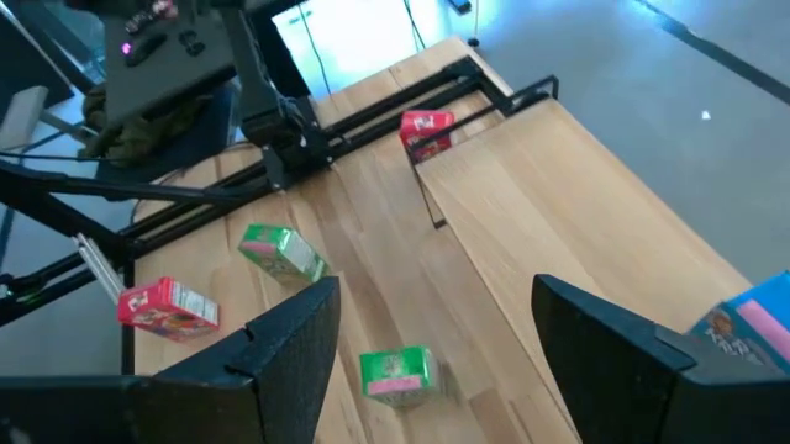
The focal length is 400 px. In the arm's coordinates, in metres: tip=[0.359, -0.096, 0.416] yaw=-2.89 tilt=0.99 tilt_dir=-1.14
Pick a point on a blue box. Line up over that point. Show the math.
Blue box: at (744, 324)
Going straight down, the gripper lands: below the picture
Gap right in the picture ≈ 0.147 m
Gap up in the picture ≈ 0.034 m
Picture right, in the arm's axes = (cos(yaw), sin(yaw)) = (cos(-2.89), sin(-2.89)) = (-0.969, -0.249)
Picture up, in the arm's axes = (-sin(yaw), cos(yaw)) = (0.249, -0.969)
Move = gap right · picture right + gap up · picture up = 0.147 · (-0.969, -0.249) + 0.034 · (0.249, -0.969) = (-0.134, -0.070) m
Target = tip + move = (0.359, -0.096) + (-0.134, -0.070) = (0.225, -0.166) m
Length of the move = √((-0.134)² + (-0.070)²) = 0.151 m
Lined up already (within 0.02 m)? 0.151 ≥ 0.02, so no
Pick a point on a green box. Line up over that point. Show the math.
Green box: at (273, 246)
Going straight down, the gripper lands: below the picture
Gap right in the picture ≈ -0.259 m
Gap up in the picture ≈ 0.225 m
Picture right, in the arm's axes = (cos(yaw), sin(yaw)) = (cos(-2.89), sin(-2.89)) = (-0.969, -0.249)
Picture up, in the arm's axes = (-sin(yaw), cos(yaw)) = (0.249, -0.969)
Move = gap right · picture right + gap up · picture up = -0.259 · (-0.969, -0.249) + 0.225 · (0.249, -0.969) = (0.307, -0.154) m
Target = tip + move = (0.359, -0.096) + (0.307, -0.154) = (0.666, -0.250) m
Length of the move = √(0.307² + (-0.154)²) = 0.343 m
Lined up already (within 0.02 m)? 0.343 ≥ 0.02, so no
